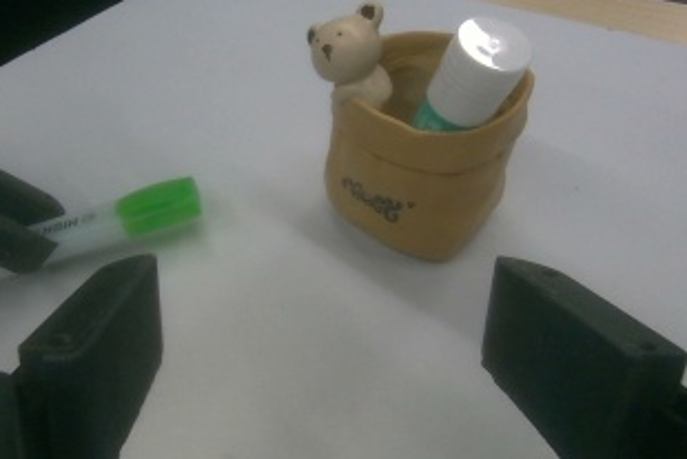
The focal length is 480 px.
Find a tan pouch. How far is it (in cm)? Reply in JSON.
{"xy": [415, 180], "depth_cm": 19.3}
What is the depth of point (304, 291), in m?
0.232
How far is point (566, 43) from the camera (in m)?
0.326
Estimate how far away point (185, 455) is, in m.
0.192
